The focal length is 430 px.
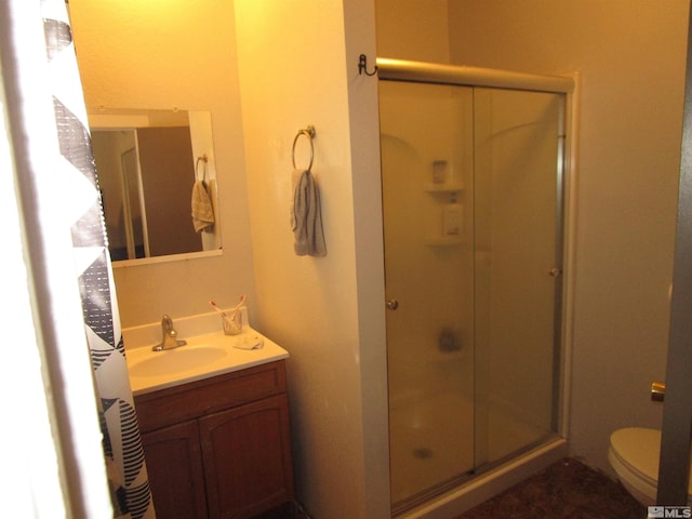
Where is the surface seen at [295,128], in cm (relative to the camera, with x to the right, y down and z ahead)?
(-19, -51, 166)

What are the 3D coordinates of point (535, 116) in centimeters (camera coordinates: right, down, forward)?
(93, -70, 211)

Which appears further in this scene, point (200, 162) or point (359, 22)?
point (200, 162)

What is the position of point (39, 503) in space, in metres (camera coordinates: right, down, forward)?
(-0.21, 0.16, 0.29)

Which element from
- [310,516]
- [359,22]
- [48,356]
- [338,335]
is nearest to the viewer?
[48,356]

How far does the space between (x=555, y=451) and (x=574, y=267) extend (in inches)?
37.8

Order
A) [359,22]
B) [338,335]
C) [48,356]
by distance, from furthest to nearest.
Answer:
1. [338,335]
2. [359,22]
3. [48,356]

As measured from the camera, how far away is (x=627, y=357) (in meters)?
2.00

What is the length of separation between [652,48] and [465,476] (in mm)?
2017

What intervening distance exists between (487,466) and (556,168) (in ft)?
4.94

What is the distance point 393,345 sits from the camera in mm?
1980

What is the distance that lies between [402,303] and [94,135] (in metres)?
1.52

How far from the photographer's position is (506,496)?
2.02 meters

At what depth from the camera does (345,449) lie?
5.42ft

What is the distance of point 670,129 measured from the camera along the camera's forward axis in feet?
5.66

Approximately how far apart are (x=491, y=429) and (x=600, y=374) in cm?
60

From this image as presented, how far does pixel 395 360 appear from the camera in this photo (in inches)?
77.9

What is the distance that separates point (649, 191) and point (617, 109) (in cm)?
39

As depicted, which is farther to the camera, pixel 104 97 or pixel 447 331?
pixel 447 331

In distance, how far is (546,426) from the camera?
7.56 feet

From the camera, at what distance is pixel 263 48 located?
1.81 meters

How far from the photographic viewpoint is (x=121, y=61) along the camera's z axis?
1.80m

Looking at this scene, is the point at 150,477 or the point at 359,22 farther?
the point at 150,477
